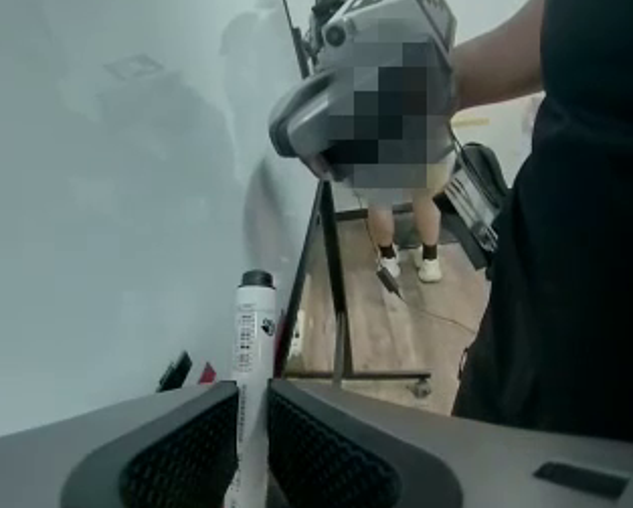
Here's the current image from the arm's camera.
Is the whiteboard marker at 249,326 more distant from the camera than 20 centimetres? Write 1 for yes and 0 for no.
0
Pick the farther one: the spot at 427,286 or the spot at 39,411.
The spot at 427,286
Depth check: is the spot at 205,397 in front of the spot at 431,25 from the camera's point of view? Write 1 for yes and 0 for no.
1
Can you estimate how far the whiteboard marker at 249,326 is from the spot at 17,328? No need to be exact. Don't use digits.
Eight centimetres
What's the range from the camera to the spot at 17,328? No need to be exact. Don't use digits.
Five centimetres
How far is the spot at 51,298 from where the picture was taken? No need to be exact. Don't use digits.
Seven centimetres
